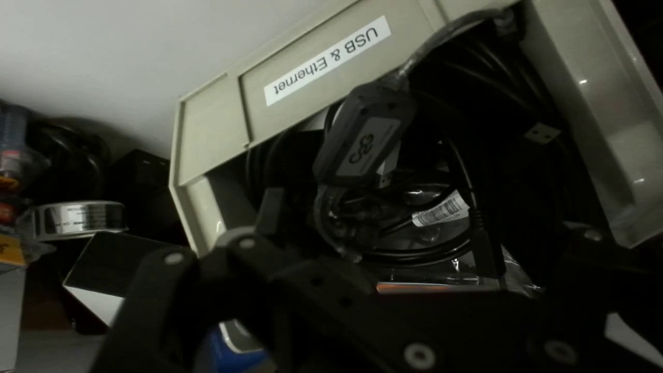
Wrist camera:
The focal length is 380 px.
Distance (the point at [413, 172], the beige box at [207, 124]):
12 centimeters.
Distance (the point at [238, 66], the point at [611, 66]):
17 centimeters.
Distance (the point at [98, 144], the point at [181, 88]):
7 centimeters.
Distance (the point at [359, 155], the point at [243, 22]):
12 centimeters.
